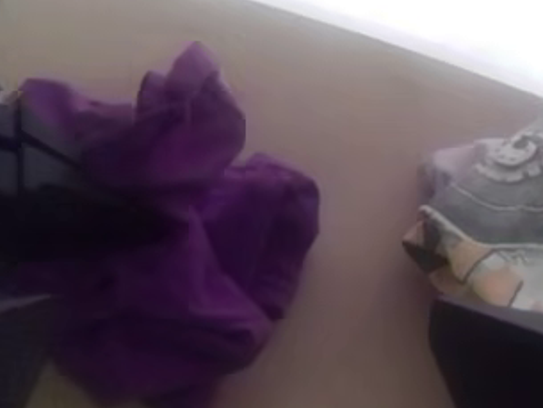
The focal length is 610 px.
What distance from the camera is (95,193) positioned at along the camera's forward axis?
9.77 inches

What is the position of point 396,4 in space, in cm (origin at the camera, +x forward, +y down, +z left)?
(71.6, -24.4, -15.5)

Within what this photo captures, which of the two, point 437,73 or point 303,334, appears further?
point 437,73

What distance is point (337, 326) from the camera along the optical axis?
39.0 cm

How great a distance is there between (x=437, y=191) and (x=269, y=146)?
128 millimetres

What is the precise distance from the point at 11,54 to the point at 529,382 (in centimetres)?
51.2

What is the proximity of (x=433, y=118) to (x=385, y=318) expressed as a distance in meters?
0.173

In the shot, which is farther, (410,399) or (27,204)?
(410,399)

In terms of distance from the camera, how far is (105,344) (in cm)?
30.2

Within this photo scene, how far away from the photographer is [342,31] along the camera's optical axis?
1.695ft

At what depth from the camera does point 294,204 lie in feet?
1.255

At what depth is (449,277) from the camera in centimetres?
37.1

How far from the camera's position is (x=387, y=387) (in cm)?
37.2

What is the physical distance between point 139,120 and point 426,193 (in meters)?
0.255

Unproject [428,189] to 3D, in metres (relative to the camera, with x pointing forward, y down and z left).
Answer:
(0.443, -0.010, -0.116)

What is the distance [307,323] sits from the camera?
0.391 metres

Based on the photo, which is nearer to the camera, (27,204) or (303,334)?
(27,204)

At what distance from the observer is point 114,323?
29.4 centimetres

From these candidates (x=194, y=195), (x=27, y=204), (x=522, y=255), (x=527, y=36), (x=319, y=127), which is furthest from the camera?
(x=527, y=36)

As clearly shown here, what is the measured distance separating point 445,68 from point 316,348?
26.7cm

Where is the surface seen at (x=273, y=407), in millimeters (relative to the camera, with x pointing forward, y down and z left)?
(364, 125, -2)

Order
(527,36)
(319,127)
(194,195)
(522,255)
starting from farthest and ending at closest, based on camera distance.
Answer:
(527,36), (319,127), (522,255), (194,195)

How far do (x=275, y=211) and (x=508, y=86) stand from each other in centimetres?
25.7
